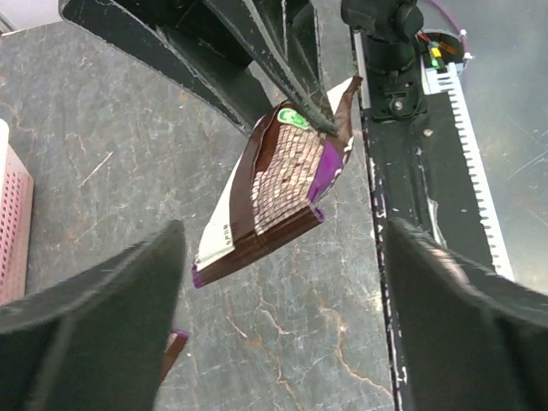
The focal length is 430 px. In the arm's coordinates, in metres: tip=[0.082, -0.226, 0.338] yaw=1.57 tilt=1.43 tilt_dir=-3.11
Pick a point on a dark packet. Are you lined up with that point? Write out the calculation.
Dark packet: pixel (292, 161)
Spot straight below the gripper: (282, 227)
Error right in the picture ≈ 0.007 m
Error up in the picture ≈ 0.019 m
Picture right, in the arm's axes = (cos(yaw), sin(yaw)) = (cos(1.57), sin(1.57)) = (0.001, 1.000)
Picture up, in the arm's axes = (-sin(yaw), cos(yaw)) = (-1.000, 0.001)
Move = error right × picture right + error up × picture up = 0.007 × (0.001, 1.000) + 0.019 × (-1.000, 0.001) = (-0.019, 0.007) m
Target = tip + move = (0.082, -0.226) + (-0.019, 0.007) = (0.063, -0.219) m
Distance to move = √((-0.019)² + 0.007²) = 0.02025 m
Lined up (within 0.02 m)? 0.02025 ≥ 0.02, so no
